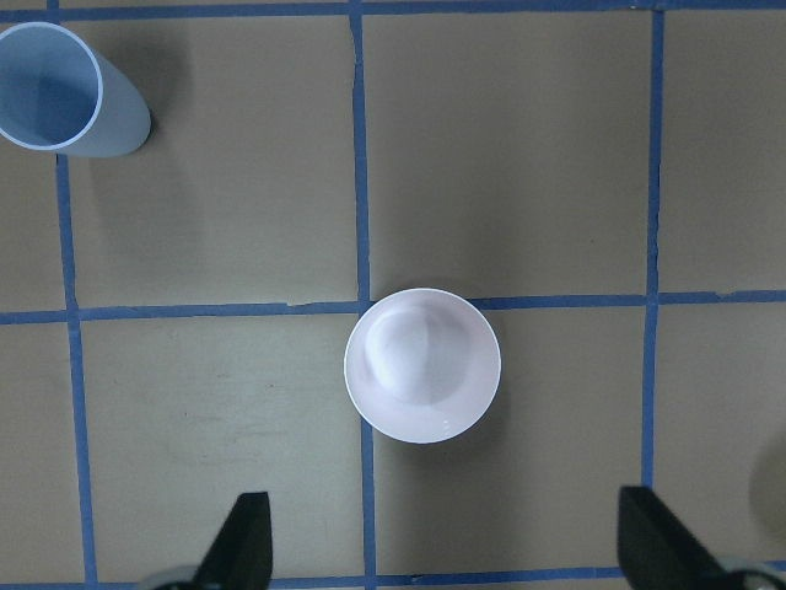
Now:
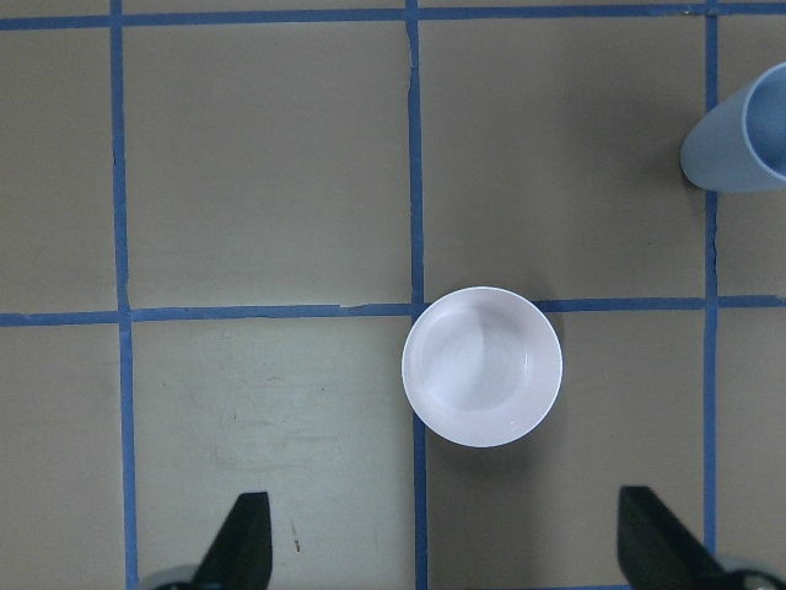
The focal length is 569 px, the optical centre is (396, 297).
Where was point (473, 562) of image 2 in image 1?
[419, 549]
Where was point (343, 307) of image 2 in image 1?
[290, 306]
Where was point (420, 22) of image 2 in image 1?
[364, 17]
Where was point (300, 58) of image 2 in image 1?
[242, 54]
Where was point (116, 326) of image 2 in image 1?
[64, 325]
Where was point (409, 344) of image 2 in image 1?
[353, 343]
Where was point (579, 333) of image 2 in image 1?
[521, 330]
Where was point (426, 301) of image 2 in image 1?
[372, 300]
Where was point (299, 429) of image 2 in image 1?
[248, 424]
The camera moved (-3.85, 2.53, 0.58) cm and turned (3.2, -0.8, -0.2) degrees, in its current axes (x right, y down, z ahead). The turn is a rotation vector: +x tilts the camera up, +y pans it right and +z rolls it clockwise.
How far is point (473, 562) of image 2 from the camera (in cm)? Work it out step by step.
Same point in image 1: (419, 549)
Lens distortion: small
With the camera's turn undone = (419, 549) rotated by (-3.2, 0.8, 0.2) degrees = (427, 588)
Disparity in x = 427 − 473 = -46 px
Pixels from centre = 427 − 396 = 31 px
Depth = (focal length × move right − pixels from centre × move ahead) ÷ disparity = (569 × (-3.85) − 31 × 0.58) ÷ (-46) = (-2190.65 − 17.98) ÷ (-46) = -2208.63 ÷ (-46) = 48.0 cm
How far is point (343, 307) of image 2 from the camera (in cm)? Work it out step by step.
Same point in image 1: (290, 306)
Lens distortion: small
With the camera's turn undone = (290, 306) rotated by (-3.2, 0.8, 0.2) degrees = (298, 337)
Disparity in x = 298 − 343 = -45 px
Pixels from centre = 298 − 396 = -98 px
Depth = (focal length × move right − pixels from centre × move ahead) ÷ disparity = (569 × (-3.85) − (-98) × 0.58) ÷ (-45) = (-2190.65 − (-56.84)) ÷ (-45) = -2133.81 ÷ (-45) = 47.4 cm
